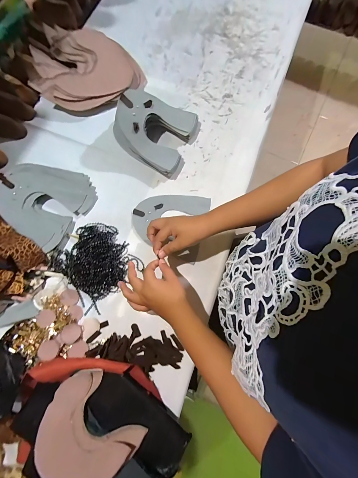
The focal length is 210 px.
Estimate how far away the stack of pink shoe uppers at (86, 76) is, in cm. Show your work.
Endpoints: (27, 74), (144, 74)
Physical size ~ 29.4 cm
Apparent size = 144 - 27 = 117 px
Distance from the camera = focal length * physical size / apparent size = 210 * 29.4 / 117 = 52.8 cm
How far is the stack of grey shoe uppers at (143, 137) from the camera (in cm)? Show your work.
Endpoints: (118, 100), (194, 136)
Physical size ~ 19.0 cm
Apparent size = sqrt((194 - 118)**2 + (136 - 100)**2) = 84 px
Distance from the camera = focal length * physical size / apparent size = 210 * 19.0 / 84 = 47.5 cm
